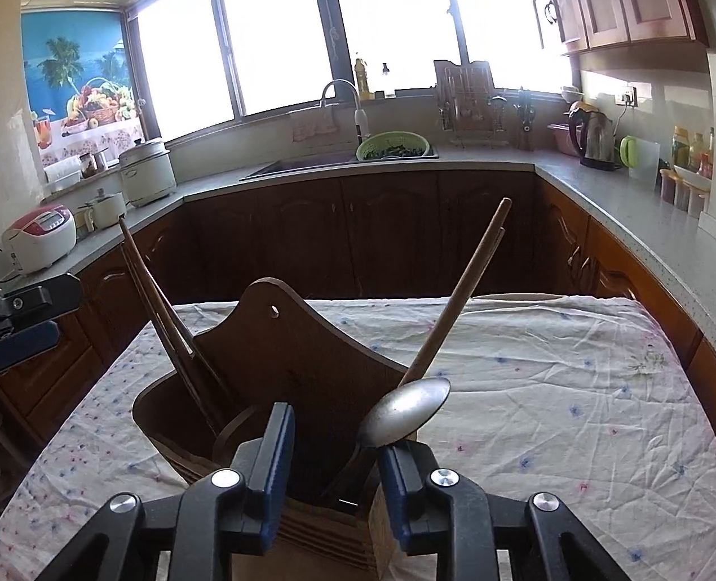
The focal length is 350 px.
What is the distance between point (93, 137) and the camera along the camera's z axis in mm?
1437

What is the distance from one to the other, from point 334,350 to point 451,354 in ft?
0.786

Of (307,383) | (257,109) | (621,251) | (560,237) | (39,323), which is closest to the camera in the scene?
(39,323)

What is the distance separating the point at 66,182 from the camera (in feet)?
3.898

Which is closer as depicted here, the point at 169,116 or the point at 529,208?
the point at 529,208

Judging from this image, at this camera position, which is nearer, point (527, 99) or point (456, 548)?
point (456, 548)

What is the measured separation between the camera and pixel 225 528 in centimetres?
5.9

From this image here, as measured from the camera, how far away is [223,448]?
5.33 inches

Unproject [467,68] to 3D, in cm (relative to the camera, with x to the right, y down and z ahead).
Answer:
(51.3, -101.7, 128.8)

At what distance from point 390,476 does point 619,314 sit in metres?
0.454

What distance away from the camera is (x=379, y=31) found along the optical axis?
1.502m

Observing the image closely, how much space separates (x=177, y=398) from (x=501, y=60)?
2021 millimetres

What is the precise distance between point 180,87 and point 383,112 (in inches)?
54.16

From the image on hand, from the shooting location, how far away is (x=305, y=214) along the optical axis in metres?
1.323

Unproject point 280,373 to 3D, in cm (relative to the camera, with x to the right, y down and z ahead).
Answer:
(-4.1, 4.4, 18.0)

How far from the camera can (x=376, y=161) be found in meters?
1.242

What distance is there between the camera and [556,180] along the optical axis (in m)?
0.862

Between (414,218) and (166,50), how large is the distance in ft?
6.641

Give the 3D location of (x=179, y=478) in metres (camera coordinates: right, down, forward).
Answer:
(-0.163, 0.171, 0.254)

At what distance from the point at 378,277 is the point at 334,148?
0.760m

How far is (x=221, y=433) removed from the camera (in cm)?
14.0

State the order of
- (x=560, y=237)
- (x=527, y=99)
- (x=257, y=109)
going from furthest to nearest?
1. (x=257, y=109)
2. (x=527, y=99)
3. (x=560, y=237)

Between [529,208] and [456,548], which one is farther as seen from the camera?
[529,208]
